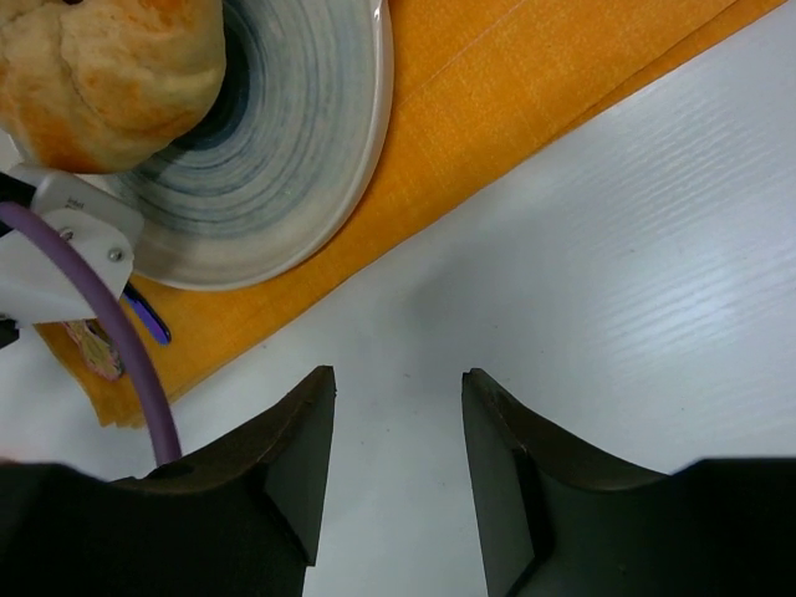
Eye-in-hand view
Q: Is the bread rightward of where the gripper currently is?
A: no
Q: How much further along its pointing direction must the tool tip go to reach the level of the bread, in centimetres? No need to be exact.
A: 8 centimetres
